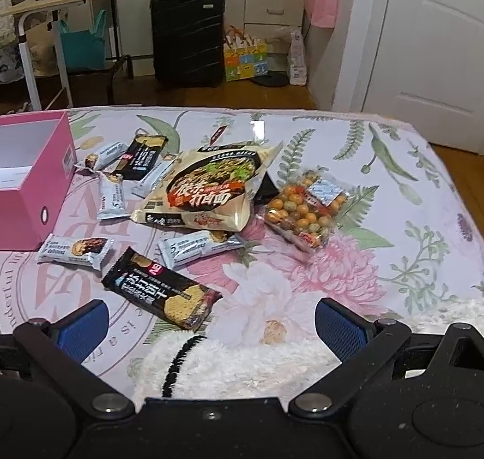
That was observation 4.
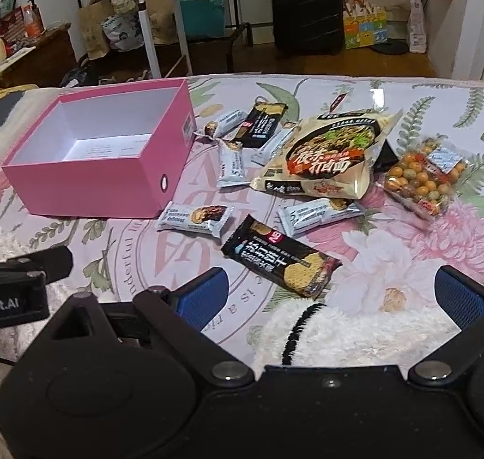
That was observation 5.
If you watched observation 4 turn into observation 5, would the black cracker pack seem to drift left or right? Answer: Right.
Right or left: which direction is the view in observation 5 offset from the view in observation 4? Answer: Left.
